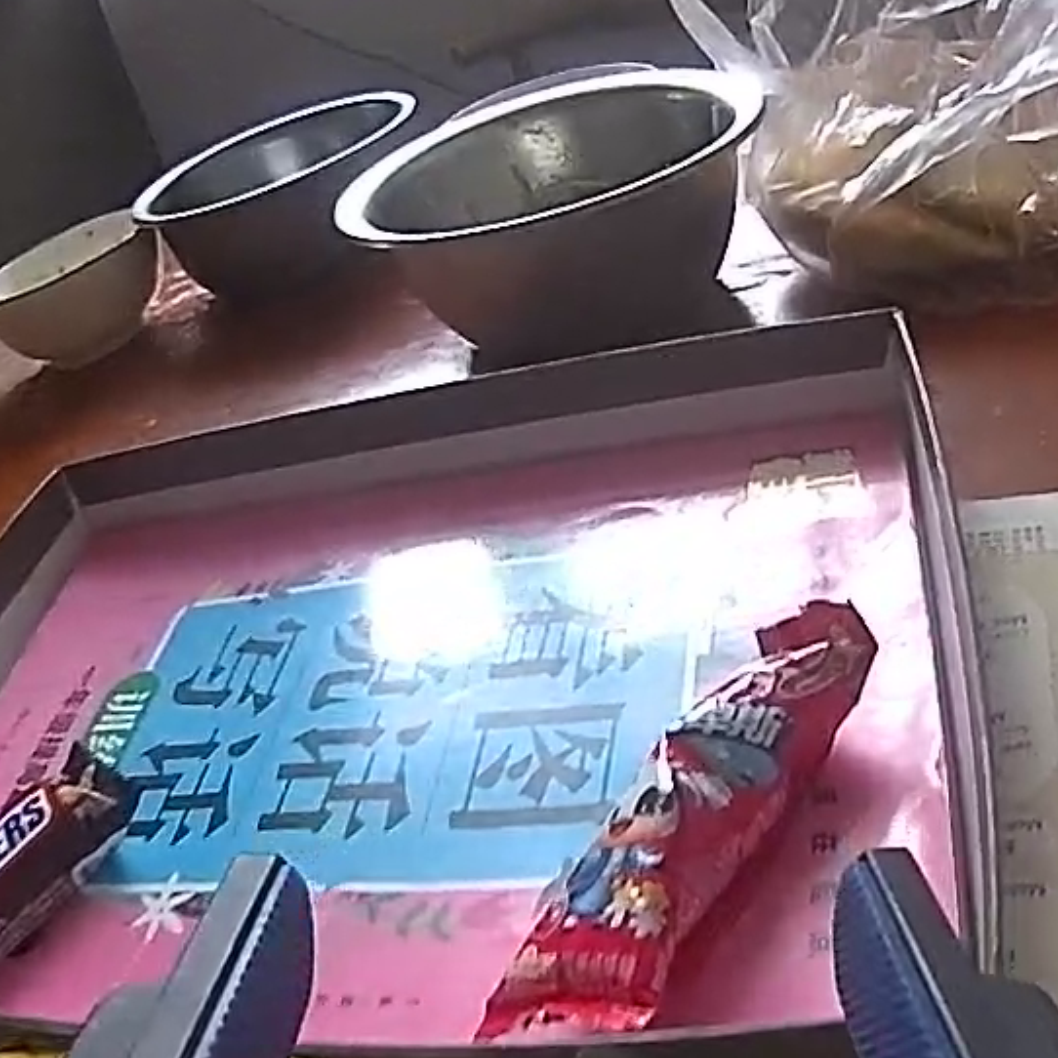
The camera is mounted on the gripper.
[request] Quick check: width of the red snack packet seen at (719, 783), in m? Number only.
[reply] 0.027
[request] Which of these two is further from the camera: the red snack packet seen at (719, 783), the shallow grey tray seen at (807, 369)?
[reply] shallow grey tray
